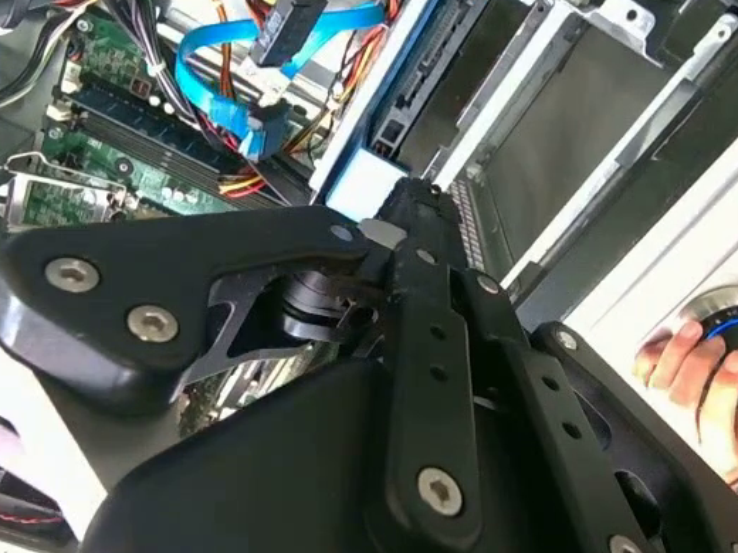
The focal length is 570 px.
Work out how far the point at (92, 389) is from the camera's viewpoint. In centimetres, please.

6.7 centimetres

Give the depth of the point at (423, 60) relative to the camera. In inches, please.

7.1 inches

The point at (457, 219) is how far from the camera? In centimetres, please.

15.3 centimetres

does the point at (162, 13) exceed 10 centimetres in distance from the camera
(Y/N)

Y

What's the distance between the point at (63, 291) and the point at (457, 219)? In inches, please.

4.1 inches

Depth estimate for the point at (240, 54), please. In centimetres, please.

31.5 centimetres

